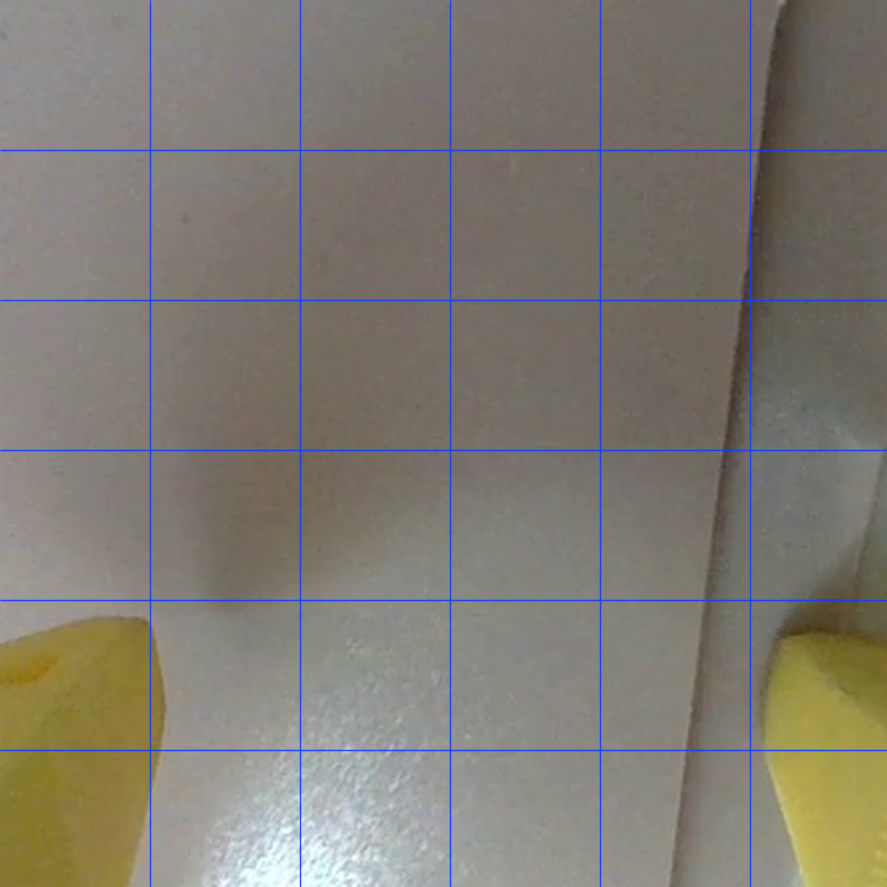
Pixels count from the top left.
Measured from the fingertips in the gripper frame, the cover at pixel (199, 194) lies two centimetres left, four centimetres up and one centimetre forward.
